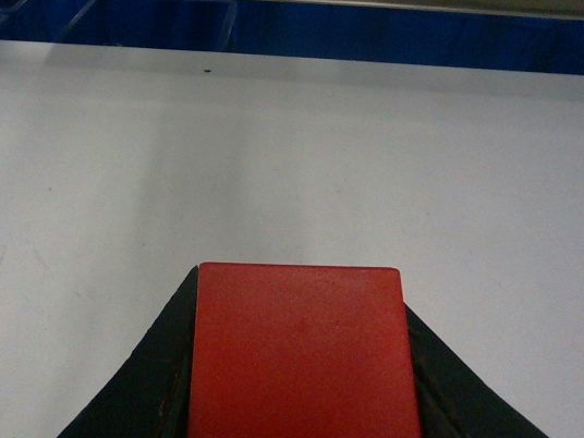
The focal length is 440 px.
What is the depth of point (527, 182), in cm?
33.0
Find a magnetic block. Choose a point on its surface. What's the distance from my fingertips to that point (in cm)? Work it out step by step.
Where the fingertips would meet: at (283, 286), depth ≈ 10.1 cm
Magnetic block: at (302, 345), depth ≈ 7.2 cm
Forward = object depth - fingertip depth = 7.2 - 10.1 = -2.9 cm
Right of the fingertips ≈ 0.0 cm
Down from the fingertips ≈ 0.3 cm
Total distance = √(forward² + right² + down²) = √((-2.9)² + 0.0² + 0.3²) = 2.9 cm
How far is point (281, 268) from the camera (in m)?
0.08
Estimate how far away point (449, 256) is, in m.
0.29
